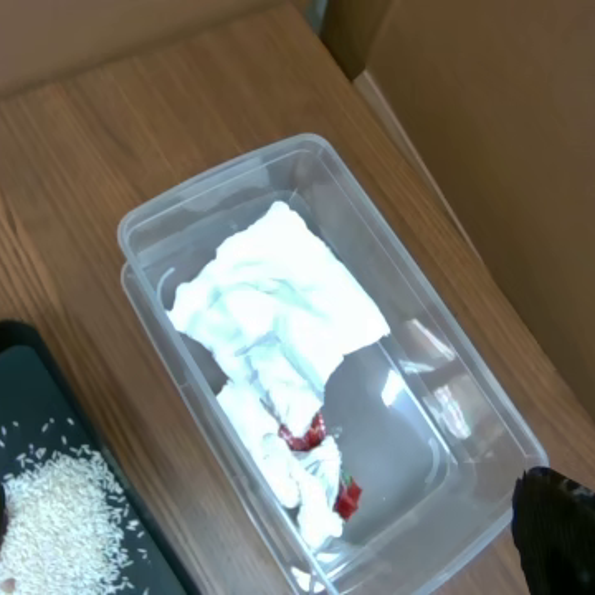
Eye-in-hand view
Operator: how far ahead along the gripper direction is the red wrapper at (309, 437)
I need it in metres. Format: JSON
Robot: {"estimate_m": 0.253}
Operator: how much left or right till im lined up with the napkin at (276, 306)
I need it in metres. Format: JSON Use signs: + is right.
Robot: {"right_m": 0.011}
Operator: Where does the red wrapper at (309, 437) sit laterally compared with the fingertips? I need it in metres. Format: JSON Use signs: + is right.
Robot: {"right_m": 0.036}
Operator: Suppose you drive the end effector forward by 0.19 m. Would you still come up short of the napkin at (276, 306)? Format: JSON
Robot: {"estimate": true}
